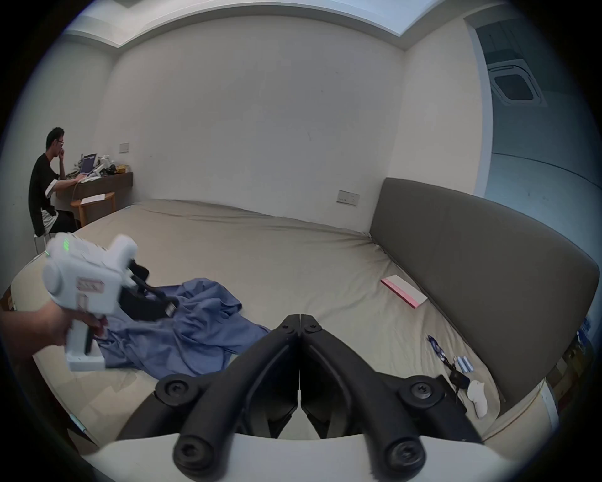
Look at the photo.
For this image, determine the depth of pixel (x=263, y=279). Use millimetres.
Around 623 mm.
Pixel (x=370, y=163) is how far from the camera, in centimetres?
Roughly 125.2 cm.
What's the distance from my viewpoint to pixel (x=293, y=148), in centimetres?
Pixel (x=293, y=148) sits about 119.1 cm away.
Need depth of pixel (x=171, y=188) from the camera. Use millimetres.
Looks like 1222 mm.
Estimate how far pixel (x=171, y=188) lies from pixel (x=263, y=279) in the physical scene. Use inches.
They're about 51.0 in apart.
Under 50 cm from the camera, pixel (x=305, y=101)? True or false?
false
